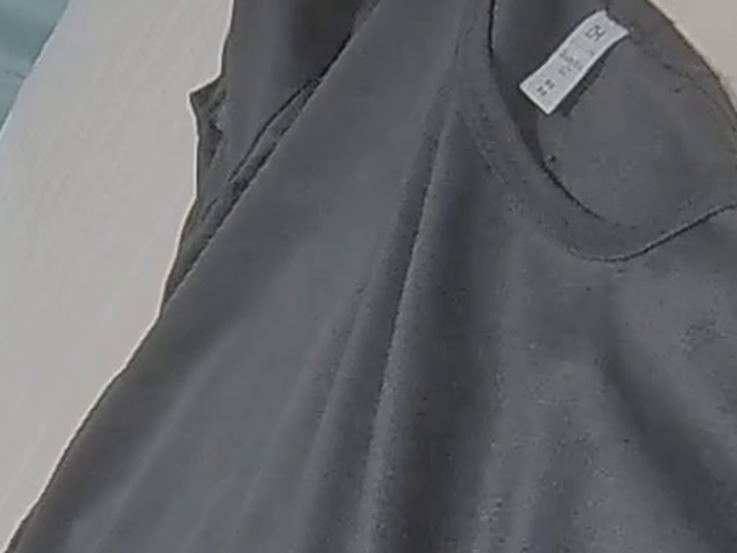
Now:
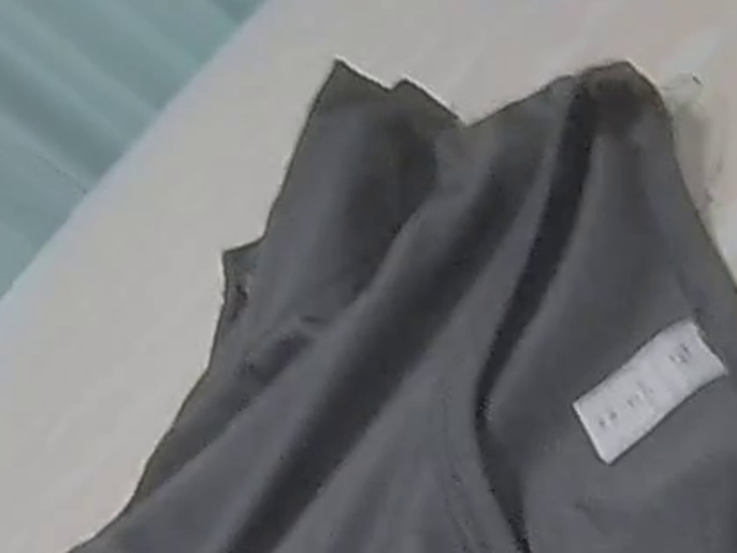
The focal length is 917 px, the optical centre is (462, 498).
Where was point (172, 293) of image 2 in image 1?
[147, 142]
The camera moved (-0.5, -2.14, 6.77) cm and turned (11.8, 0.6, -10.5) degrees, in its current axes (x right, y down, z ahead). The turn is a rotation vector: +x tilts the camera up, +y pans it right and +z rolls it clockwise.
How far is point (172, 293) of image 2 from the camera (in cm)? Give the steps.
Same point in image 1: (147, 142)
Lens distortion: too large to triangulate
Depth by eye ≈ 52.4 cm
